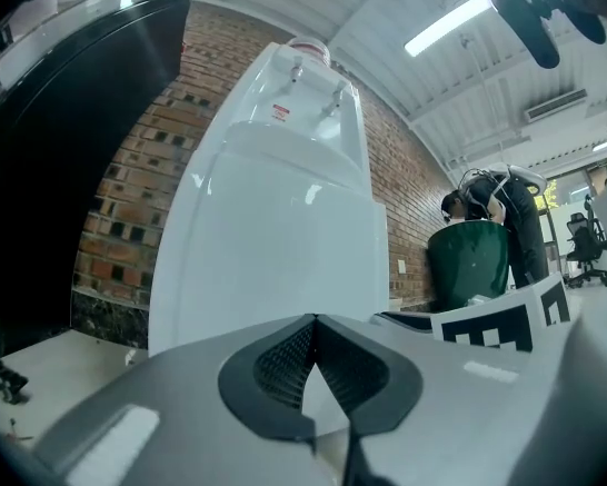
Judging by depth only, is pixel (206, 177) nearer to the viewer than pixel (368, 365)? (Y/N) Answer: N
Let me know the depth of pixel (443, 287). Answer: 116.5cm
Pixel (447, 116) — depth? Answer: 172.0cm
How far from the camera would you say pixel (453, 145) is? Answer: 222.3cm
Work out how far pixel (217, 134) is from pixel (238, 113). Answer: 5.5cm
